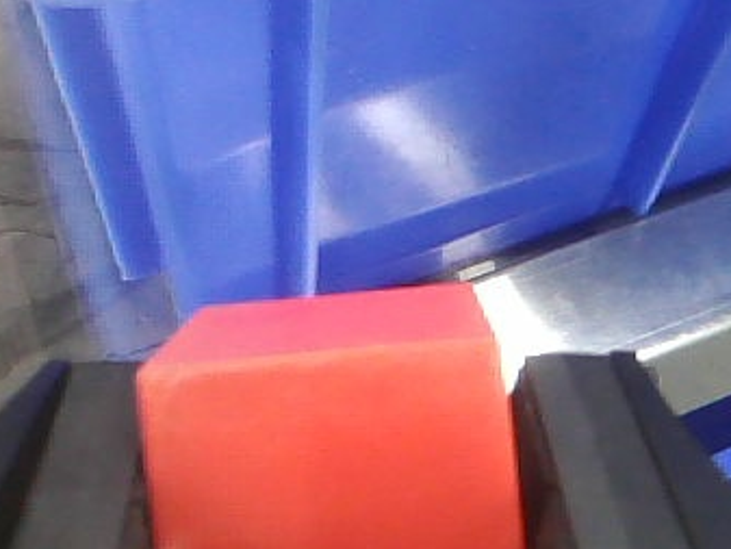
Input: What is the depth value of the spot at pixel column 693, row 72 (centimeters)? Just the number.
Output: 24.5
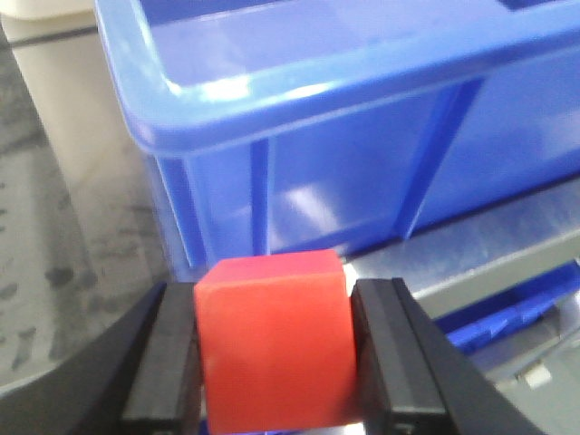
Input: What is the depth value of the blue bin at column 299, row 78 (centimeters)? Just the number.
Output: 15.9
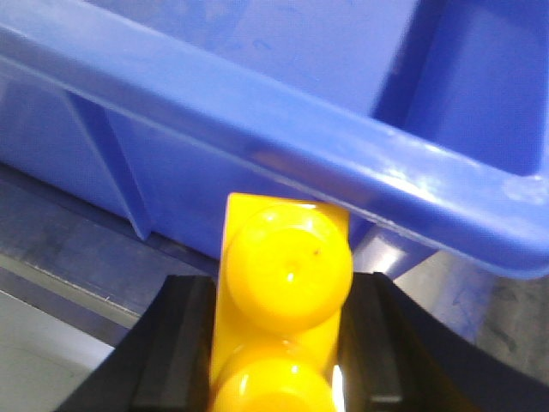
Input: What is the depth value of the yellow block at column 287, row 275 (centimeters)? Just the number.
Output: 8.2
